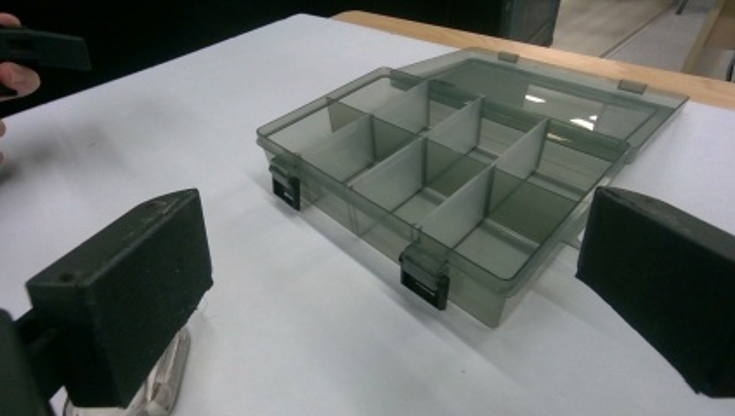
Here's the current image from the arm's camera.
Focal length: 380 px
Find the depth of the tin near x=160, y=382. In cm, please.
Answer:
16.4cm
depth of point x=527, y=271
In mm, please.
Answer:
157mm
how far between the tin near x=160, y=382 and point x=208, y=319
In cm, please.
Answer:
4.0cm
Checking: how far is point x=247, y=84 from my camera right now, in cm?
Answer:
42.8cm
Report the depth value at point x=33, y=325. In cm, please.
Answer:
5.5cm
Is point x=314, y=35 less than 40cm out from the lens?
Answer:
no
